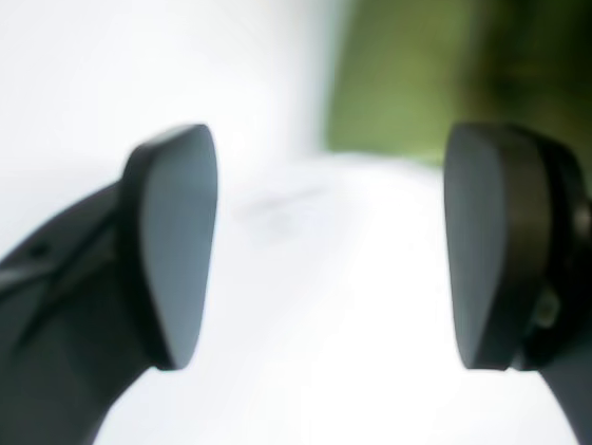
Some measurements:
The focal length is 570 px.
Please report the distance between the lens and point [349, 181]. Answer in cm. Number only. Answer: 15.2
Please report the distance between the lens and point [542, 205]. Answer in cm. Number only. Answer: 7.5
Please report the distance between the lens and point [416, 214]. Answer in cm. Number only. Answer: 14.9
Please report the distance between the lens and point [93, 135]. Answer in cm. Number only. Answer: 16.3
